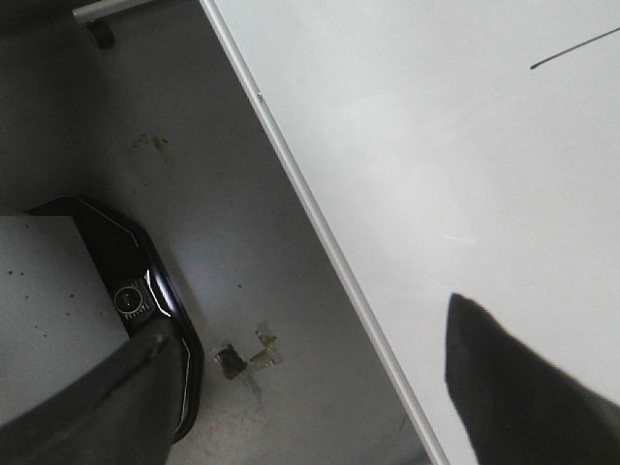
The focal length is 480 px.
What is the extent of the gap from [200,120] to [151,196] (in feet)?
0.722

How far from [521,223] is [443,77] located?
0.113 metres

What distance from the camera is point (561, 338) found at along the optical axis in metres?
0.320

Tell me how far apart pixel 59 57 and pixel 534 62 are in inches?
45.71

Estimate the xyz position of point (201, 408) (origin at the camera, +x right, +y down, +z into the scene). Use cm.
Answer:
(-22.9, 40.4, 103.9)

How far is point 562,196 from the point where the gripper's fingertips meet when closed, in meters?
0.244

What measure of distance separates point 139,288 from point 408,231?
68.1 cm

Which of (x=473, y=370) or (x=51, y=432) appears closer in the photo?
(x=51, y=432)

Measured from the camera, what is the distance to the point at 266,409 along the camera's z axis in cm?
106.1

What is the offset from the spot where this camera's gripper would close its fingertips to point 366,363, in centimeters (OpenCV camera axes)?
(13.6, 29.9, 99.5)

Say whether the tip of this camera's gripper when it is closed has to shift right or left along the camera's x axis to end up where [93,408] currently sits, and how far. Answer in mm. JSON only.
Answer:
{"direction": "left", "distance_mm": 36}

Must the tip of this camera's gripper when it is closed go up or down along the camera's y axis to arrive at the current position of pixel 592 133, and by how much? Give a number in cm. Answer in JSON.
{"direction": "up", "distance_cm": 8.3}

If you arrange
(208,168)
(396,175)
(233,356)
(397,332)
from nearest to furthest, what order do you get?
(396,175)
(397,332)
(233,356)
(208,168)

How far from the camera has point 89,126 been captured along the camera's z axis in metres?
1.128

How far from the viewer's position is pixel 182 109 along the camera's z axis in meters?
1.171

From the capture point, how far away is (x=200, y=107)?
3.866 feet

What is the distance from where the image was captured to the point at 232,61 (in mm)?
472

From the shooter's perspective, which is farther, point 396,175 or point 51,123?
point 51,123

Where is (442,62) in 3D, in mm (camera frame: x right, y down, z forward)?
(93, -109, 331)

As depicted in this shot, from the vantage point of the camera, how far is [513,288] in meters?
0.334

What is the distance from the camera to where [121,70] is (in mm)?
1169

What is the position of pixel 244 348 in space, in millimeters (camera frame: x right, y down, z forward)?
(-141, 286, 1077)

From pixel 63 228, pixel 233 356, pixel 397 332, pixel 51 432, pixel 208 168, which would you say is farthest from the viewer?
pixel 208 168

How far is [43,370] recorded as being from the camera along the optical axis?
0.607 meters

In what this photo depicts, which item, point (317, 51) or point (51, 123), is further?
point (51, 123)

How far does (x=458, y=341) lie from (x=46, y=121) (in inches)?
47.85

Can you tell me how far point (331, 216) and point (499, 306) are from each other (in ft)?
0.529
